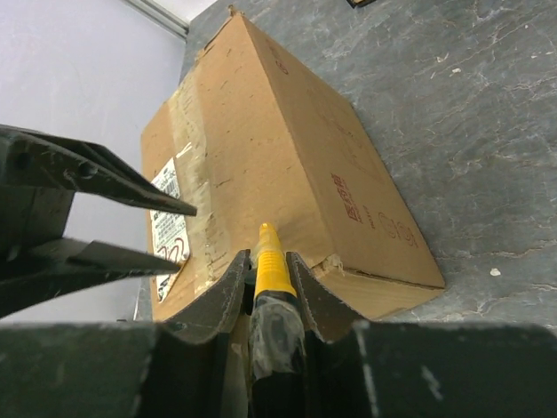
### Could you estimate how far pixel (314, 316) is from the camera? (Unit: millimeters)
~81 millimeters

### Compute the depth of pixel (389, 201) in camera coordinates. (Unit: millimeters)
~315 millimeters

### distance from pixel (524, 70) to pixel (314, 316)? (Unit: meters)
~0.345 meters

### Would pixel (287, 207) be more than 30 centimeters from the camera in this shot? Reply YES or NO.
NO

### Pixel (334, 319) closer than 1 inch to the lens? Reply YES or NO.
NO

